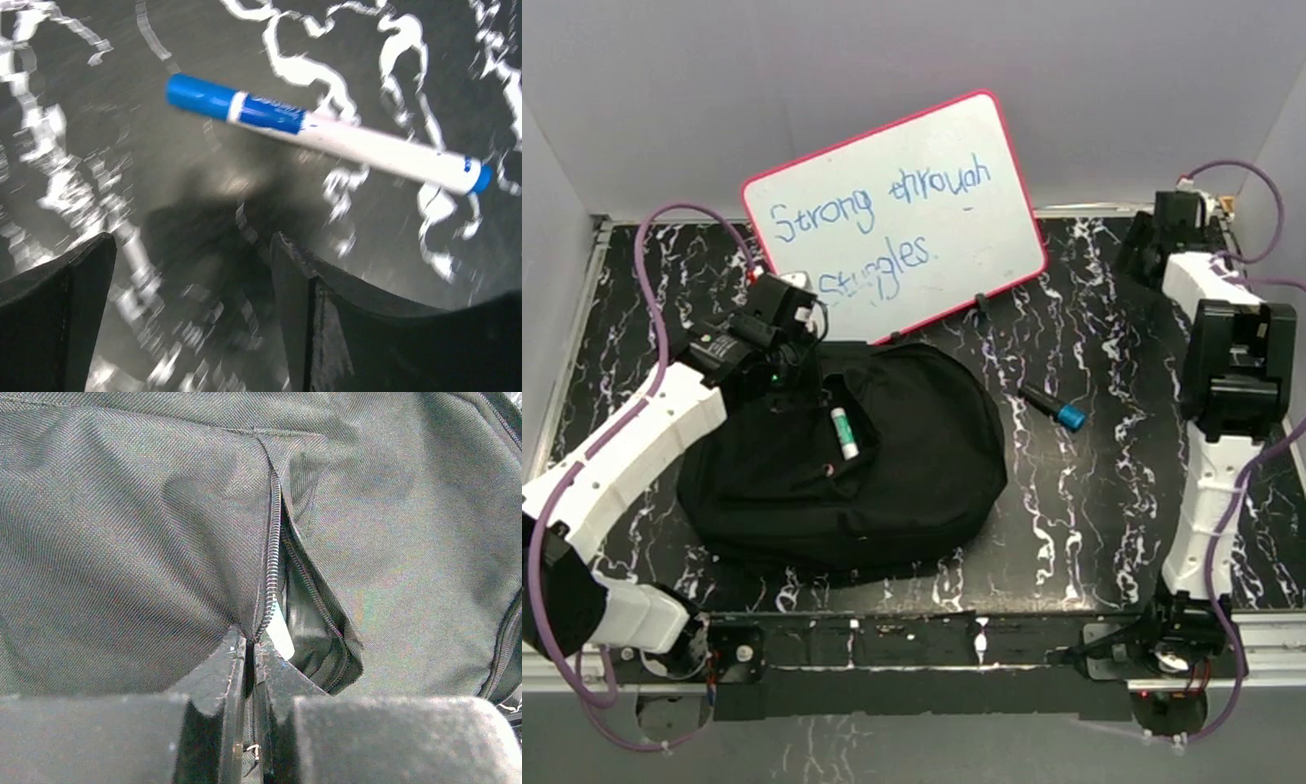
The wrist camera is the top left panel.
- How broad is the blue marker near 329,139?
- I'd say 0.6 in.
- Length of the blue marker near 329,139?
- I'd put the blue marker near 329,139 at 6.0 in.
